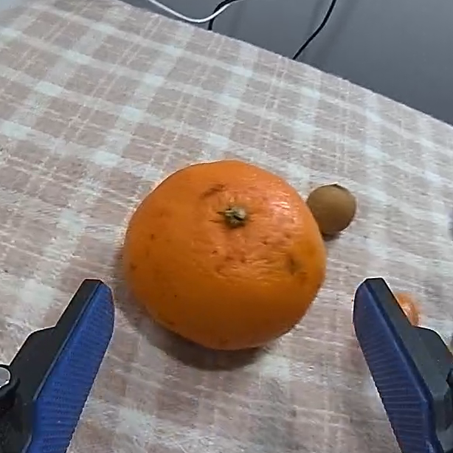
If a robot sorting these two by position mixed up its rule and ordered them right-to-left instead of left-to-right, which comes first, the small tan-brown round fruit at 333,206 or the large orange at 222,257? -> the small tan-brown round fruit
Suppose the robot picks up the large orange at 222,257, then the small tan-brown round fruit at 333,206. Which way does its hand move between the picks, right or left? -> right
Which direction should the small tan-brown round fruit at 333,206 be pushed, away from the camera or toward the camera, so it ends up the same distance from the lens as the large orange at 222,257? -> toward the camera
